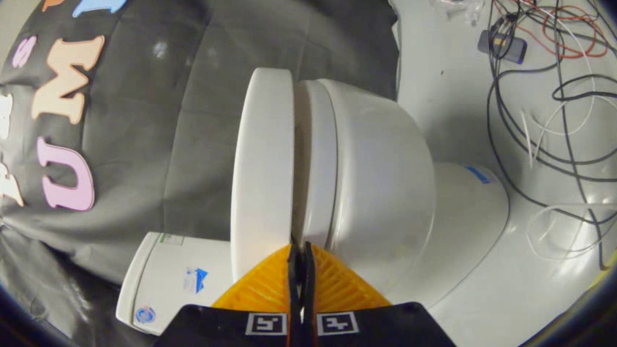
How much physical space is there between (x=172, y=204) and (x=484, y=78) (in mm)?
929

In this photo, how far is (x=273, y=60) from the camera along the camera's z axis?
645 millimetres

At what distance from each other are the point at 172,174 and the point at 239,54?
0.468m

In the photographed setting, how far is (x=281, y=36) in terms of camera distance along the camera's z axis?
62.7 centimetres

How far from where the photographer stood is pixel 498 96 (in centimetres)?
34.6

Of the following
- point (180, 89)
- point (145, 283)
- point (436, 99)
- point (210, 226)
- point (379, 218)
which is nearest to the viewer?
point (379, 218)

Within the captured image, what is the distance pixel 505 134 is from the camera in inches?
13.46

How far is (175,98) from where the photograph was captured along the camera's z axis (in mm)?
605

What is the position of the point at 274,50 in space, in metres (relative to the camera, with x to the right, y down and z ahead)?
(-0.104, -0.427, 0.636)

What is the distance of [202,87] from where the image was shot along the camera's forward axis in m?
0.618

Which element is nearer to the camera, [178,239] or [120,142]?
[178,239]

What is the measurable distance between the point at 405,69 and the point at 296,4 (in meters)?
0.439

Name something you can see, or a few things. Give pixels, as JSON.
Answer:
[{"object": "toilet lid", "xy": [262, 167]}, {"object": "seat", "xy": [316, 159]}]

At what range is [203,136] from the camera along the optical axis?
2.140 ft

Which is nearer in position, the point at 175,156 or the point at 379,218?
the point at 379,218

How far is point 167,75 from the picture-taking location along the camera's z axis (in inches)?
22.81

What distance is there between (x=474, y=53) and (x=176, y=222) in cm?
99.9

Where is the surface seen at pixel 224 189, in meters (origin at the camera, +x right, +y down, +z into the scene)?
(-0.257, 0.060, 0.699)
